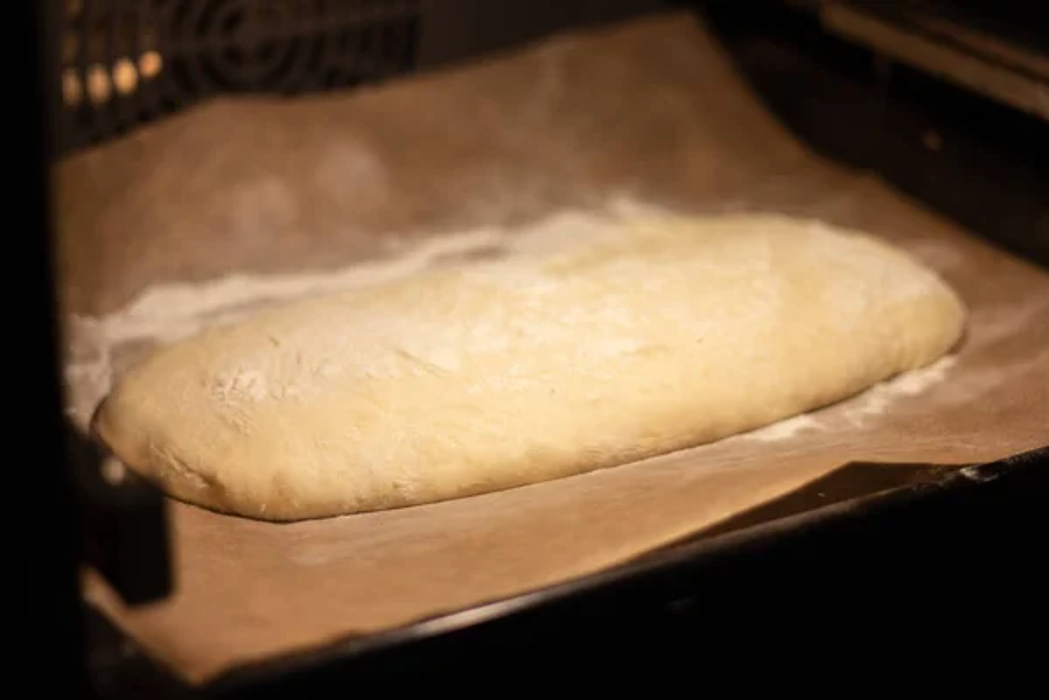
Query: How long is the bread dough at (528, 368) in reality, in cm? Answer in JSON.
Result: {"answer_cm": 31.0}
